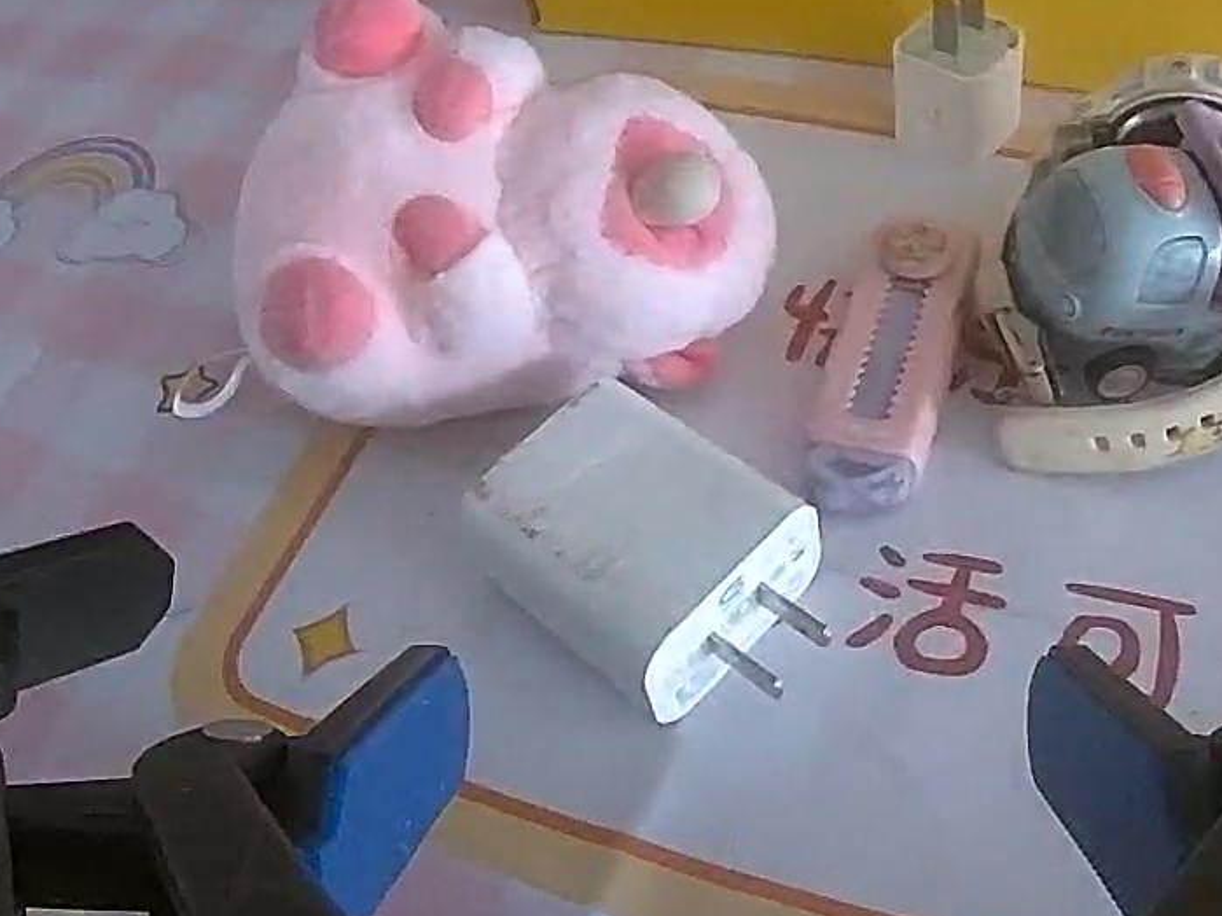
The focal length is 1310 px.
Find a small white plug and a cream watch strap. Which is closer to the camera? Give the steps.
Small white plug: at (960, 72), depth ~ 30.0 cm
Cream watch strap: at (1168, 423), depth ~ 23.5 cm
Comparison: 23.5 < 30.0
Answer: cream watch strap
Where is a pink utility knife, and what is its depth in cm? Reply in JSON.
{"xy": [890, 369], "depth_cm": 25.6}
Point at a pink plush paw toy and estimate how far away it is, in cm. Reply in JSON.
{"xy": [471, 247], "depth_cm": 23.0}
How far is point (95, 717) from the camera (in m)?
0.235
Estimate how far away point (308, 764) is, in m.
0.095
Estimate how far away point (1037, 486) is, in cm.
25.1
